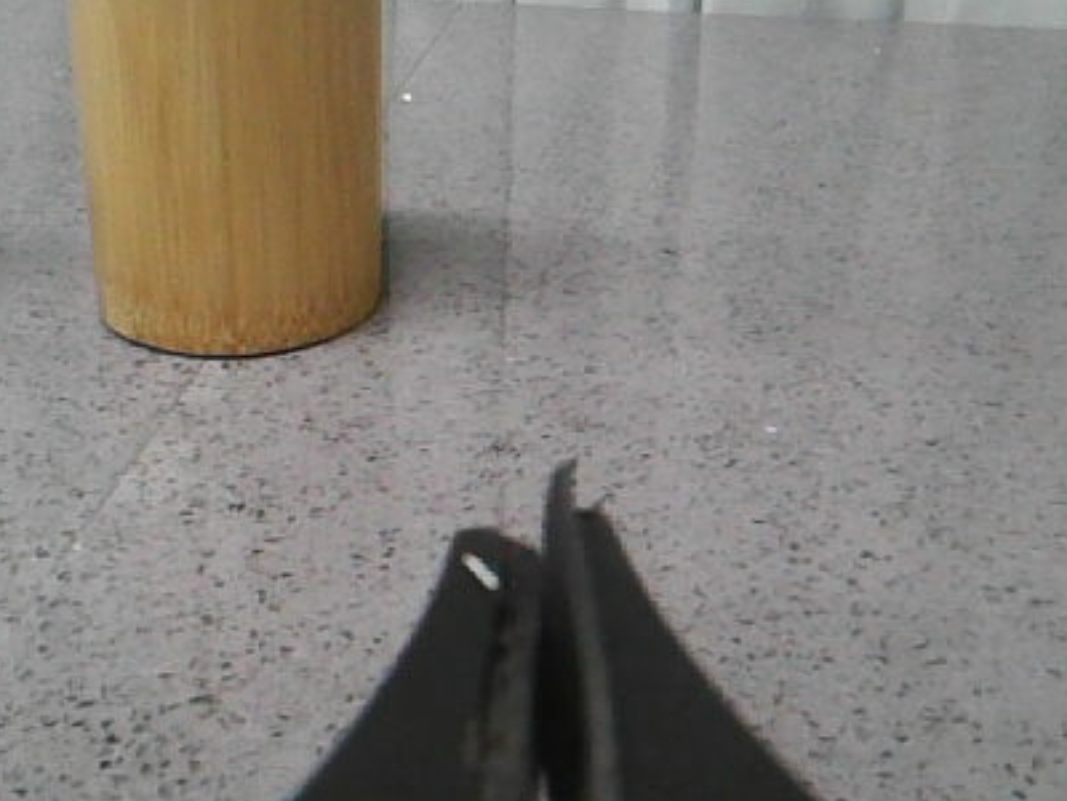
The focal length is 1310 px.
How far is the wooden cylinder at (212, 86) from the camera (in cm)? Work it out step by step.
True span ≈ 7.7 cm
Edge pixels: (79, 90), (380, 82)
Span in the image = √((380 - 79)² + (90 - 82)²) = 301 px
Distance = focal length × true span / span in the image = 1310 × 7.7 / 301 = 33.5 cm
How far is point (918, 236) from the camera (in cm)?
44.7
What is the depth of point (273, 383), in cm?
34.1
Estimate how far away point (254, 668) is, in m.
0.242
